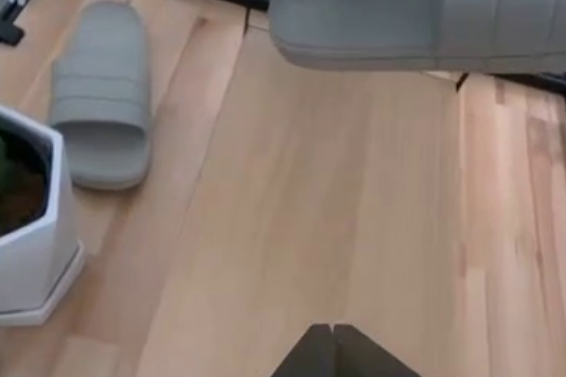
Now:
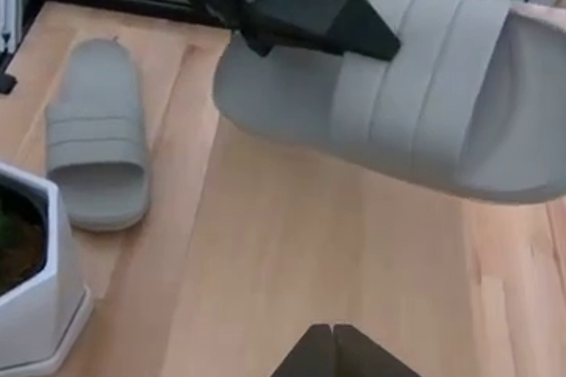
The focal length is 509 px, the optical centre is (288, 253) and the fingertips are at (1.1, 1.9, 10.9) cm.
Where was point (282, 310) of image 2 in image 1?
[270, 286]
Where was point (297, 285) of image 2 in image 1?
[287, 261]
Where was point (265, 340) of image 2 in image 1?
[252, 314]
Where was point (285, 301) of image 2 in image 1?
[274, 277]
